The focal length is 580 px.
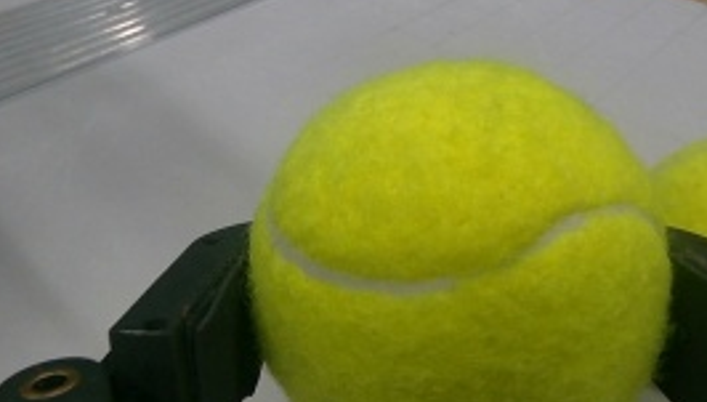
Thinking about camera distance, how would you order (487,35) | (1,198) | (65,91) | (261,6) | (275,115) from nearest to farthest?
(1,198) → (275,115) → (65,91) → (487,35) → (261,6)

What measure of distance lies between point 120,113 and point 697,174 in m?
0.23

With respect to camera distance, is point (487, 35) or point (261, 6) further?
point (261, 6)

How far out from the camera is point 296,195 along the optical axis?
6.3cm

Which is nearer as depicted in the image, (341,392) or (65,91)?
(341,392)

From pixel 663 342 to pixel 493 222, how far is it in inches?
1.69

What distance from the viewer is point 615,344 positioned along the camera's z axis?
0.06 m

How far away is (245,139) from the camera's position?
246 millimetres

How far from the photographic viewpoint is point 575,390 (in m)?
0.06

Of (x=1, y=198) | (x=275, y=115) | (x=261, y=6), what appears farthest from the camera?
(x=261, y=6)

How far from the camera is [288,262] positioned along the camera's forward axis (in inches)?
2.43

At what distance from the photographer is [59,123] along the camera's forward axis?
26.2 centimetres

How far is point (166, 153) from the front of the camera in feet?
0.79

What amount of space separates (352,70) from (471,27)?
7.9cm

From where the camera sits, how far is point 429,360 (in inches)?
2.19

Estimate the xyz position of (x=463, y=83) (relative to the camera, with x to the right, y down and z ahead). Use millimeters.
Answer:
(12, -13, 64)

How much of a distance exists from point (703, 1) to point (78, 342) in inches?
15.74

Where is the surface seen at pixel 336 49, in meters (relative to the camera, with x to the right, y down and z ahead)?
(-0.008, -0.077, 0.305)

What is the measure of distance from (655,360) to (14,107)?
0.28m

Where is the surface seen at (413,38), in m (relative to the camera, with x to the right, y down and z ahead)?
(0.033, -0.086, 0.313)

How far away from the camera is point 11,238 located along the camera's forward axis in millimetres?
208

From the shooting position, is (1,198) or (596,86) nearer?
(1,198)

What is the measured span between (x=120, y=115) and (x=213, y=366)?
22.0cm
